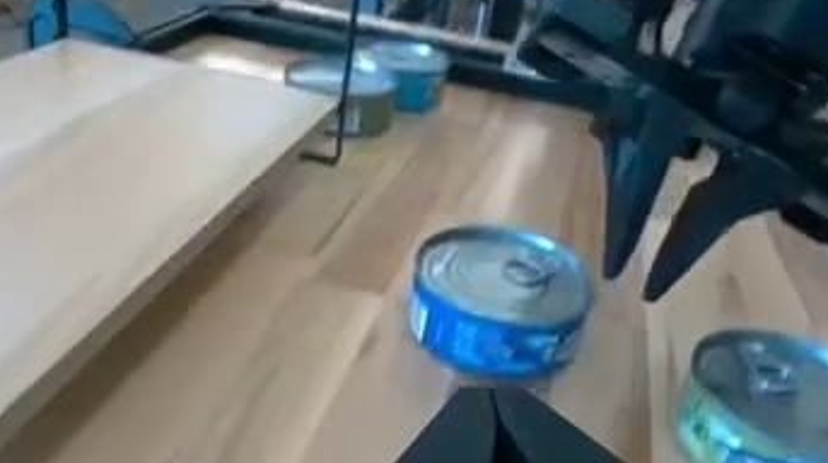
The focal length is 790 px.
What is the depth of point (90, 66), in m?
0.483
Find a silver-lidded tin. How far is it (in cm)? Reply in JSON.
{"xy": [792, 423], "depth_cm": 30.1}
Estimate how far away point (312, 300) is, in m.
0.381
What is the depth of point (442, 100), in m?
0.670
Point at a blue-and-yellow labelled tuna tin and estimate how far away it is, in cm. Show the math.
Position in the image: (503, 283)
Edge pixels: (411, 302), (592, 302)
Span in pixels = 592 - 411 = 181 px
True span ≈ 8.1 cm
Distance from the camera = focal length × true span / span in pixels = 790 × 8.1 / 181 = 35.4 cm
